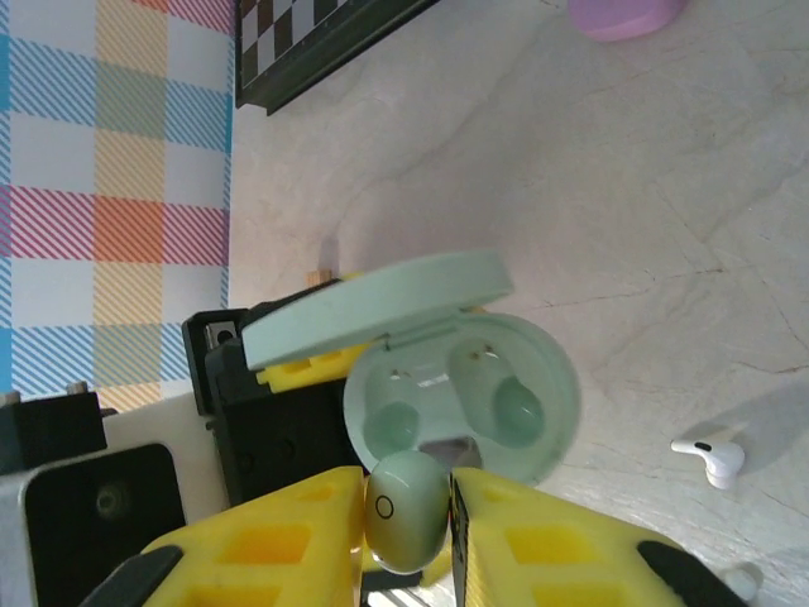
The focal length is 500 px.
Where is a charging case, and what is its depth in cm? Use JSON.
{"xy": [448, 372], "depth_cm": 10.7}
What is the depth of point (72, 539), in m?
0.104
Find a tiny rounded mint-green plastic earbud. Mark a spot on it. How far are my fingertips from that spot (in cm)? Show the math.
Where the fingertips would meet: pixel (406, 492), depth ≈ 9.3 cm
Tiny rounded mint-green plastic earbud: pixel (408, 483), depth ≈ 8.6 cm
Ahead = object depth - fingertip depth = 8.6 - 9.3 = -0.7 cm
Right of the fingertips ≈ 0.0 cm
Down from the fingertips ≈ -0.4 cm
Total distance = sqrt(ahead^2 + right^2 + down^2) = sqrt((-0.7)^2 + 0.0^2 + (-0.4)^2) = 0.8 cm
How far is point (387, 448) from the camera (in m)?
0.120
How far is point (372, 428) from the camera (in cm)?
12.1
